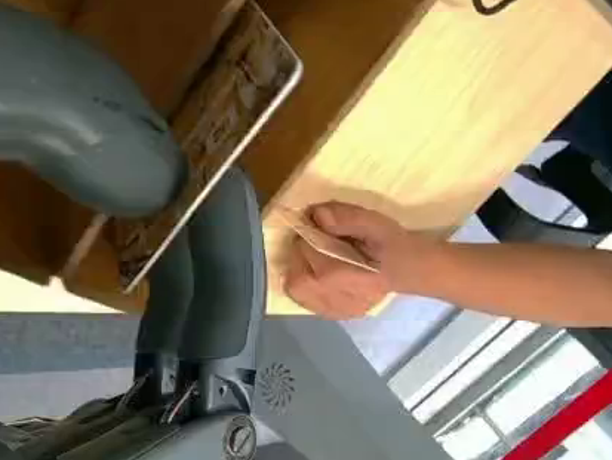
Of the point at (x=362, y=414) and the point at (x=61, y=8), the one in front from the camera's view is the point at (x=61, y=8).
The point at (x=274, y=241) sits 441mm from the camera.
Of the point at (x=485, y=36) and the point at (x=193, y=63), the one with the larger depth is the point at (x=485, y=36).
